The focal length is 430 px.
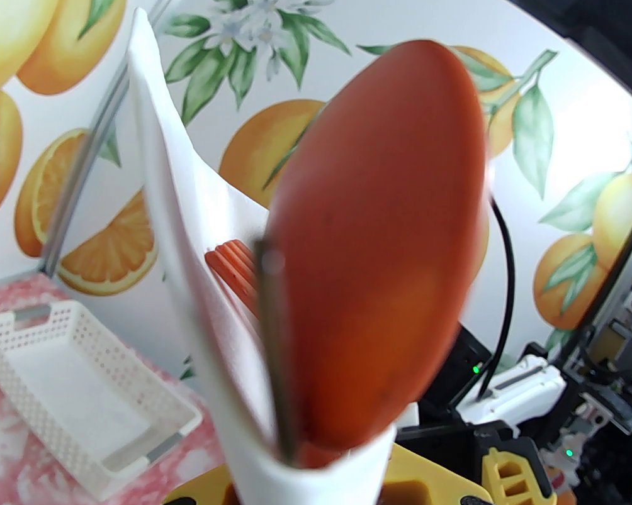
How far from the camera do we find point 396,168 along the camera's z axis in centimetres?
7.2

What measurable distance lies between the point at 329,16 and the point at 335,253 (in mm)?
720

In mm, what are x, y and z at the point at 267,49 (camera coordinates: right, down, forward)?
(-88, -356, 686)

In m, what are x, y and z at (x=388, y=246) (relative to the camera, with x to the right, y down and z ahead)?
(0.012, -0.001, 0.068)

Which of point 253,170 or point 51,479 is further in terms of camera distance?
point 253,170

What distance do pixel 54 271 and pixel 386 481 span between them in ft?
3.11

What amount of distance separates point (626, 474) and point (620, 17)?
11.655 feet

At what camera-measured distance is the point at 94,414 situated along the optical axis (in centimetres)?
52.8

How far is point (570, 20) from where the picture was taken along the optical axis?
245.3cm

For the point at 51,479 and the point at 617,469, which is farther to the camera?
the point at 617,469

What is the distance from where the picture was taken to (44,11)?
430mm

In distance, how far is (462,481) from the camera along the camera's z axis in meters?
0.07

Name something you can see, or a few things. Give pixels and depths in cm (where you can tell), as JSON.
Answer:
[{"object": "thin dark knife", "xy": [274, 342]}, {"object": "fork tines", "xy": [236, 266]}, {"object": "napkin", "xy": [186, 216]}, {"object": "spoon bowl", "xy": [374, 241], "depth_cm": 7.0}]

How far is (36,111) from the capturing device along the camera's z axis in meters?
0.55

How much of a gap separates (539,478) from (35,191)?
2.727 feet

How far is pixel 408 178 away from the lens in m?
0.07

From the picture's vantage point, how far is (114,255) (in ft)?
2.57
